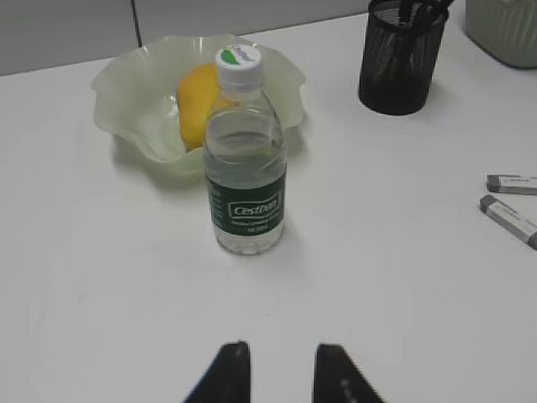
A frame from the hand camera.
1. What depth would a depth sensor at the camera report for the eraser at (506, 216)?
486 mm
2. Estimate the bottle's real width, not how big it looks in the image.
59 mm
3. depth from camera for the bottle
390 mm
4. the depth at the pale green basket?
630 mm
